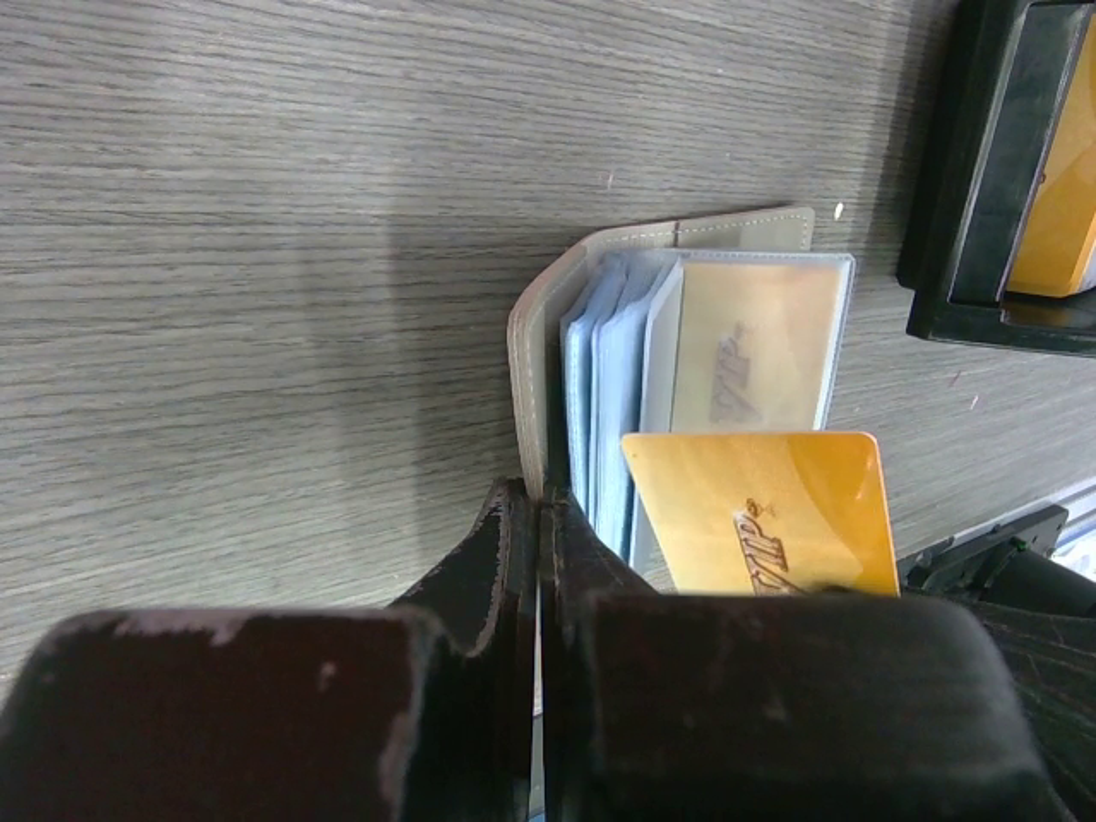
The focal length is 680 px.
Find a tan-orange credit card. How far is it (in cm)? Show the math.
Position in the image: (756, 512)
Edges: (648, 513), (887, 513)
Size in the image = 887 − 648 = 239 px
Actual size ≈ 4.9 cm
Depth = focal length × actual size ÷ size in the image = 680 × 4.9 ÷ 239 = 13.9 cm
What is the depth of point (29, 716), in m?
0.03
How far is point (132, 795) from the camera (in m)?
0.03
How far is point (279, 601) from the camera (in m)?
0.17
